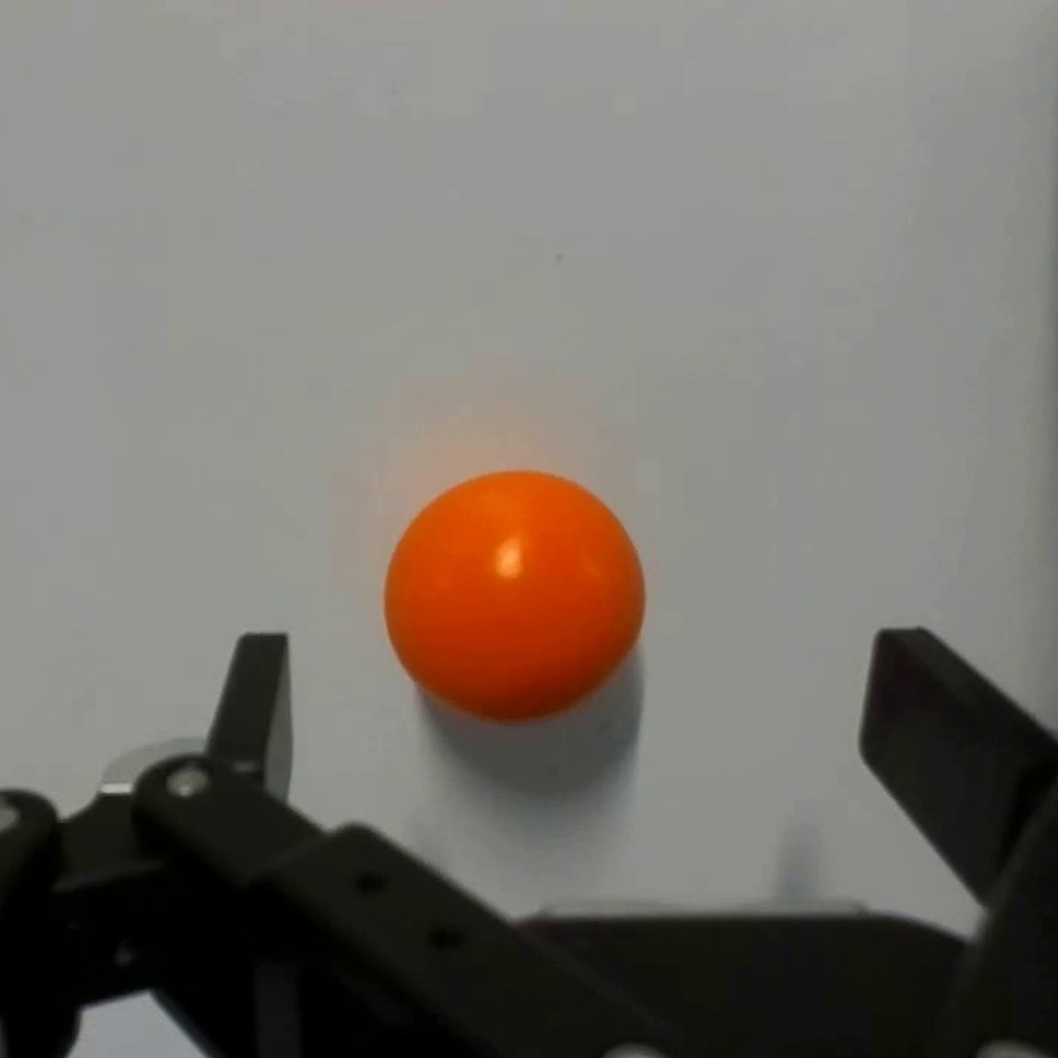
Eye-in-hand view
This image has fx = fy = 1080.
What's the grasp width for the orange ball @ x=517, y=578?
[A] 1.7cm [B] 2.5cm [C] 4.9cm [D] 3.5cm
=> C
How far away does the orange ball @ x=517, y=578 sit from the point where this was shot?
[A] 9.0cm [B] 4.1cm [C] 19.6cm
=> C
